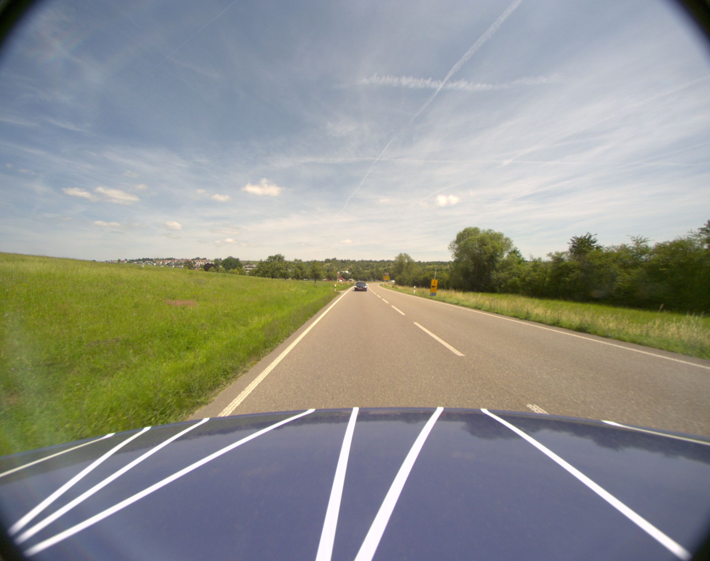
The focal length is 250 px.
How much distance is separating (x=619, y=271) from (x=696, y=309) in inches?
247

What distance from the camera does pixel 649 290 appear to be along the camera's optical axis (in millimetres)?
24426

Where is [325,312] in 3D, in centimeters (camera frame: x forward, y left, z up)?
(1288, 160, -150)

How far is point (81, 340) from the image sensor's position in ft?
18.4

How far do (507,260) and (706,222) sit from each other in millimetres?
28998

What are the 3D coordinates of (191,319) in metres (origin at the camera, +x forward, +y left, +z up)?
(8.71, 5.77, -1.27)

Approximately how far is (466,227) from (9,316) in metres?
61.3

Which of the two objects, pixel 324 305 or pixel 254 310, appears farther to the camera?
pixel 324 305

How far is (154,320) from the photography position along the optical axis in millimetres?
7347

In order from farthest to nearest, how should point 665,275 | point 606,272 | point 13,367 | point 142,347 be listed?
point 606,272 > point 665,275 > point 142,347 > point 13,367

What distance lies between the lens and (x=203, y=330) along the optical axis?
788 centimetres

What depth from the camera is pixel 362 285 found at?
37282 mm

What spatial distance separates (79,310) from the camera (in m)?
7.22

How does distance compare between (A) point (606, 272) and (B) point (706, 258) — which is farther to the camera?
(A) point (606, 272)

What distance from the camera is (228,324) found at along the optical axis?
29.0 feet

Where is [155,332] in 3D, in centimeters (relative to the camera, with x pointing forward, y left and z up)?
(657, 529, -129)

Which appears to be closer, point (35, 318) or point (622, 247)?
point (35, 318)

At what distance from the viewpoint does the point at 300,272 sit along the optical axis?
64960mm

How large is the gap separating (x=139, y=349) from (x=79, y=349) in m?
0.94

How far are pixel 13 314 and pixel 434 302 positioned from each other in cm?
1846

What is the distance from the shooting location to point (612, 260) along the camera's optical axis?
93.2 ft

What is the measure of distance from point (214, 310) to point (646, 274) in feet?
127

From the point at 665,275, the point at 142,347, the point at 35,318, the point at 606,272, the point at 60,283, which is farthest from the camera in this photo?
the point at 606,272
